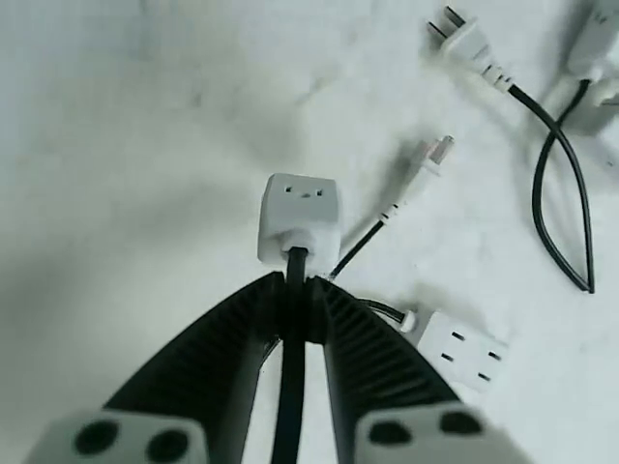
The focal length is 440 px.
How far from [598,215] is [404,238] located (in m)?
0.114

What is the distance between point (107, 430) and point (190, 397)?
16mm

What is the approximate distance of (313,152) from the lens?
228 mm

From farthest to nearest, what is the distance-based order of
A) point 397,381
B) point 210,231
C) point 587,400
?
1. point 587,400
2. point 210,231
3. point 397,381

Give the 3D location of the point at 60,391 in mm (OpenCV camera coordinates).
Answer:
(-120, 82, 217)

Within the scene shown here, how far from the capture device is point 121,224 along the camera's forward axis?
217 mm

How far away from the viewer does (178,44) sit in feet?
0.724

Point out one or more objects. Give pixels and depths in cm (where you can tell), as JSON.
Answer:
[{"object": "small plug", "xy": [432, 156], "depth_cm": 21.9}, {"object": "white socket block", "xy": [301, 217]}, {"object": "white two-prong plug", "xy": [463, 37], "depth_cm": 22.9}, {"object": "flat socket strip", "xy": [464, 351], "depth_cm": 22.1}, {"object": "black cord", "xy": [288, 407]}]

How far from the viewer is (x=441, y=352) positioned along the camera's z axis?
0.722ft

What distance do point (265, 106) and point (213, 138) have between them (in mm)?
31

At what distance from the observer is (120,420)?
74 millimetres

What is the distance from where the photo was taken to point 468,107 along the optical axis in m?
0.238

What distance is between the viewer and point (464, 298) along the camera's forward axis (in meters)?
0.242

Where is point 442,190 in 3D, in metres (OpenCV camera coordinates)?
(0.075, -0.019, 0.238)

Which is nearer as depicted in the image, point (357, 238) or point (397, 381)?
point (397, 381)

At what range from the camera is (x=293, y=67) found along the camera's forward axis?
226 mm

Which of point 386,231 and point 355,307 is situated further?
point 386,231

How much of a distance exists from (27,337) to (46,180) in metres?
0.077
